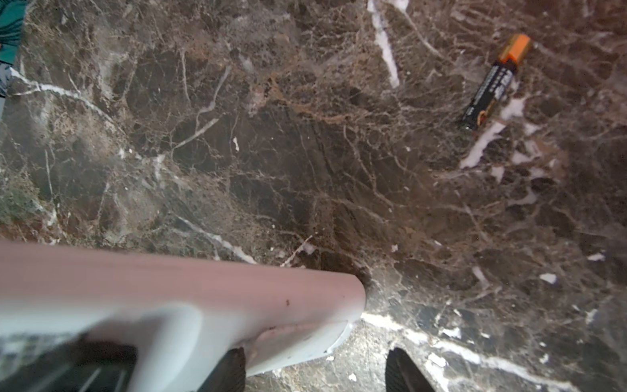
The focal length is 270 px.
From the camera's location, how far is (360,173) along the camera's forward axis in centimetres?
15.9

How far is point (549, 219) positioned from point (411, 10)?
12.2 centimetres

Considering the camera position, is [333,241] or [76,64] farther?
[76,64]

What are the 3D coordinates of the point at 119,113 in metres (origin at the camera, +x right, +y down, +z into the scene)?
(-0.163, -0.065, 0.231)

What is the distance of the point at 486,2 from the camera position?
0.454 ft

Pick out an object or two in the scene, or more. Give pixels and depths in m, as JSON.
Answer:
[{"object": "marble table", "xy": [308, 148], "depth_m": 0.171}]

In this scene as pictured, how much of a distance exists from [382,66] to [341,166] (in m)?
0.057

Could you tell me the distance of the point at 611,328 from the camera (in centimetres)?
11.8

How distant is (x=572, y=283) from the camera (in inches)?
4.85

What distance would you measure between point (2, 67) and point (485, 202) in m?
0.504

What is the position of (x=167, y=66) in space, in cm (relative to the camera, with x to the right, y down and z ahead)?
(-11.2, -9.2, 21.2)

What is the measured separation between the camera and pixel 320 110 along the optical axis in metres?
0.168

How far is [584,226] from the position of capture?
0.122 m

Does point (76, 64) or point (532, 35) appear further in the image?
point (76, 64)

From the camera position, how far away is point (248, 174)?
186 millimetres

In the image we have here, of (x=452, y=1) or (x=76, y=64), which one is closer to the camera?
(x=452, y=1)

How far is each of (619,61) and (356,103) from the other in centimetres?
11.6

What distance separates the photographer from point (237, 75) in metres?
0.190
